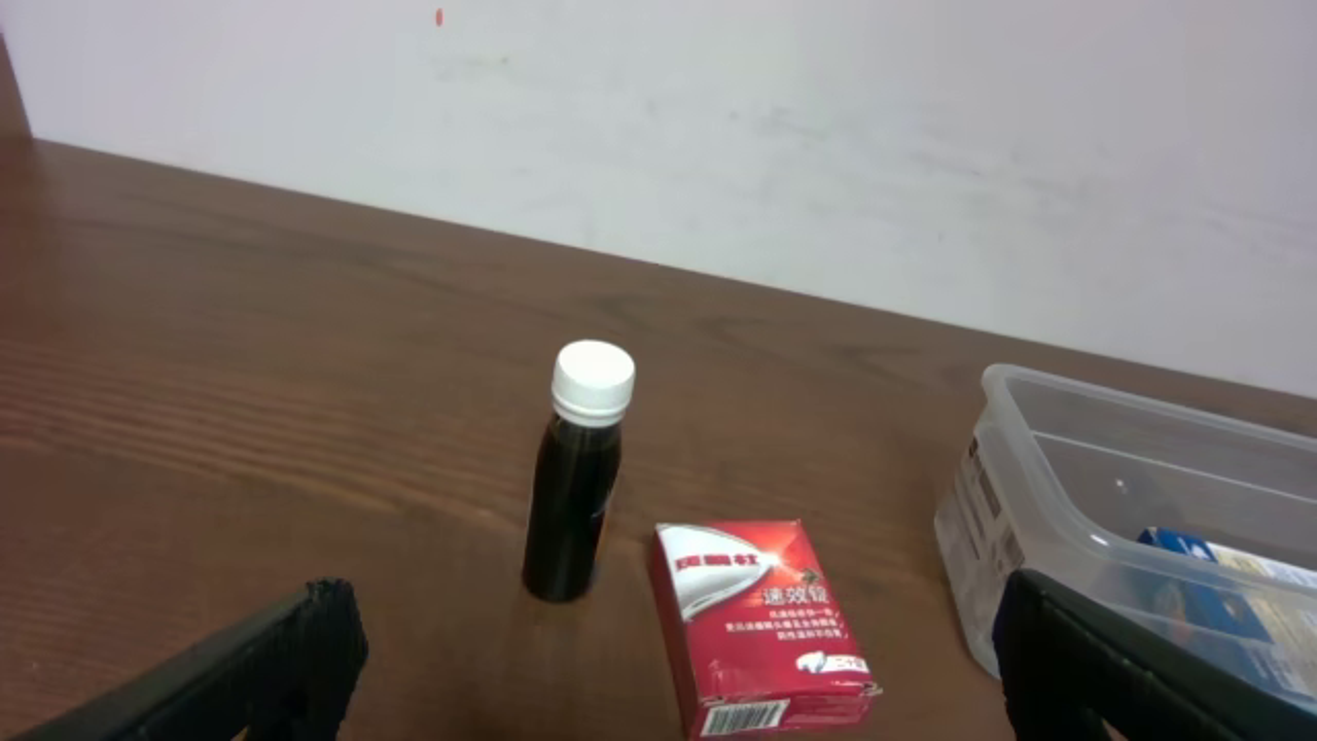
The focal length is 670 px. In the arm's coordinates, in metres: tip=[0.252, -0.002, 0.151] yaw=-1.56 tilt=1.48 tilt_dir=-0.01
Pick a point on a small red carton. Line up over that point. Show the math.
Small red carton: at (770, 669)
Where the gripper would land: below the image
Error right in the image ≈ 0.070 m
Error up in the image ≈ 0.087 m
Image right, in the arm's axes = (cos(yaw), sin(yaw)) = (cos(-1.56), sin(-1.56)) = (0.011, -1.000)
Image up, in the arm's axes = (-sin(yaw), cos(yaw)) = (1.000, 0.011)
Move = error right · image right + error up · image up = 0.070 · (0.011, -1.000) + 0.087 · (1.000, 0.011) = (0.088, -0.069) m
Target = tip + move = (0.252, -0.002) + (0.088, -0.069) = (0.340, -0.071) m
Length of the move = √(0.088² + (-0.069)²) = 0.112 m
Already lined up (within 0.02 m)? 0.112 ≥ 0.02, so no
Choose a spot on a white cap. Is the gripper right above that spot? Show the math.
White cap: at (597, 369)
Where the gripper would land: below the image
Error right in the image ≈ -0.012 m
Error up in the image ≈ 0.139 m
Image right, in the arm's axes = (cos(yaw), sin(yaw)) = (cos(-1.56), sin(-1.56)) = (0.011, -1.000)
Image up, in the arm's axes = (-sin(yaw), cos(yaw)) = (1.000, 0.011)
Move = error right · image right + error up · image up = -0.012 · (0.011, -1.000) + 0.139 · (1.000, 0.011) = (0.139, 0.014) m
Target = tip + move = (0.252, -0.002) + (0.139, 0.014) = (0.391, 0.012) m
Length of the move = √(0.139² + 0.014²) = 0.140 m
Lined up (within 0.02 m)? 0.140 ≥ 0.02, so no
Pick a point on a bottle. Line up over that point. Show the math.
Bottle: at (579, 462)
Where the gripper would land: below the image
Error right in the image ≈ -0.013 m
Error up in the image ≈ 0.131 m
Image right, in the arm's axes = (cos(yaw), sin(yaw)) = (cos(-1.56), sin(-1.56)) = (0.011, -1.000)
Image up, in the arm's axes = (-sin(yaw), cos(yaw)) = (1.000, 0.011)
Move = error right · image right + error up · image up = -0.013 · (0.011, -1.000) + 0.131 · (1.000, 0.011) = (0.131, 0.014) m
Target = tip + move = (0.252, -0.002) + (0.131, 0.014) = (0.383, 0.012) m
Length of the move = √(0.131² + 0.014²) = 0.132 m
Already lined up (within 0.02 m)? 0.132 ≥ 0.02, so no
